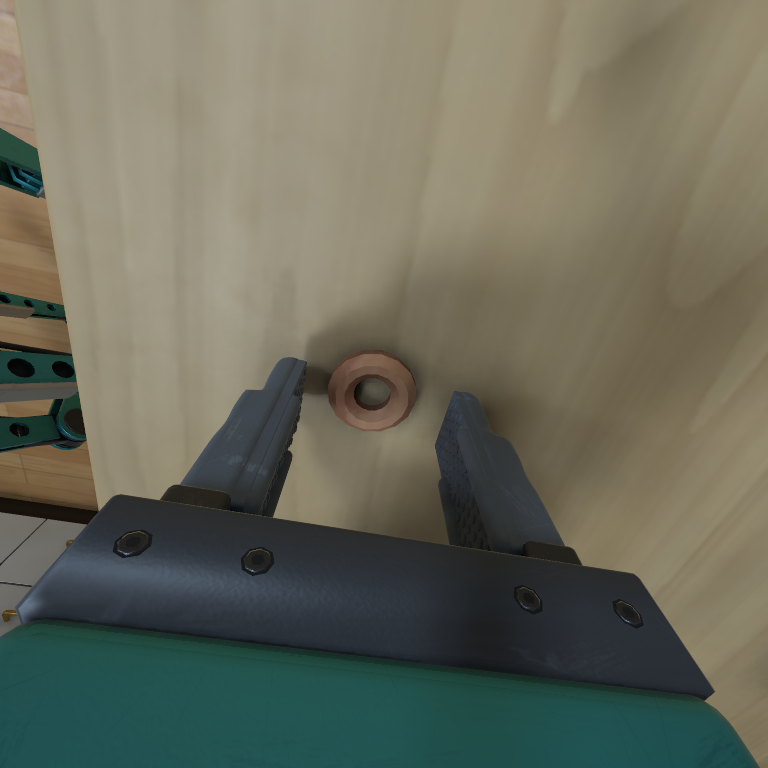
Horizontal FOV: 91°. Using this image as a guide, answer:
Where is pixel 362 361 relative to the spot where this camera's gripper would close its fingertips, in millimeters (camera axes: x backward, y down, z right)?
(3, -18, -5)

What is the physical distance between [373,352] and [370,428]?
34 mm

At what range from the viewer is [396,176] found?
0.130 metres

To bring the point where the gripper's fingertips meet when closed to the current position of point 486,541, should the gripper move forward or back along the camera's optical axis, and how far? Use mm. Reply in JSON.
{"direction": "back", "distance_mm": 57}

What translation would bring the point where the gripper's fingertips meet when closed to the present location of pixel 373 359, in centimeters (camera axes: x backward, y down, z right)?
(0.3, -1.9, 0.0)

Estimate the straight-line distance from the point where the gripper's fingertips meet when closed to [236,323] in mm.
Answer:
66

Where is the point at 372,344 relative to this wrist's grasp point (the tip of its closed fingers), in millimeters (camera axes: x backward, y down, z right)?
(-5, -25, -1)

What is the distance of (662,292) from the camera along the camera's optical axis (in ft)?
0.489

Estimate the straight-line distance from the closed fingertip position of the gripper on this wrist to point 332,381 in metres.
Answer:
0.020

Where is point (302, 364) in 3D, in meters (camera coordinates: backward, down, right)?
(-0.140, -0.007, -0.030)

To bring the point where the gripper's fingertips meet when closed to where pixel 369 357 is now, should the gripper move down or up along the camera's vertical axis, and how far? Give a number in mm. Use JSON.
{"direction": "up", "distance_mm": 19}

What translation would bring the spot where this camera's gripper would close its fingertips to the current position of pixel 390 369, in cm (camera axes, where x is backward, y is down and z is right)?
(0.2, -1.5, 0.6)

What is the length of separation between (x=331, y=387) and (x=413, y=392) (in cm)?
3.4

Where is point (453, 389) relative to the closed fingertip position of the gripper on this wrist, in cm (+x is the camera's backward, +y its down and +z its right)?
(-1.5, -0.6, 3.5)

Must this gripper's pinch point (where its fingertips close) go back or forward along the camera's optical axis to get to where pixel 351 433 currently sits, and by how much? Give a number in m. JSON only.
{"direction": "forward", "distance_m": 0.026}

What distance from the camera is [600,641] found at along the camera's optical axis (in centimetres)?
5.7

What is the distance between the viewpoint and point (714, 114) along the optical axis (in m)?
0.123

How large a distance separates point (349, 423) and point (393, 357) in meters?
0.035

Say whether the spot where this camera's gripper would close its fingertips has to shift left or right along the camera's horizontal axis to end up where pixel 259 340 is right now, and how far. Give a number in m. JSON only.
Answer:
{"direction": "left", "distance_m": 0.048}

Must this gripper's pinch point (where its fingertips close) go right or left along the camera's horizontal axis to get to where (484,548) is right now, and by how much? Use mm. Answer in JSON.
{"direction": "right", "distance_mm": 29}
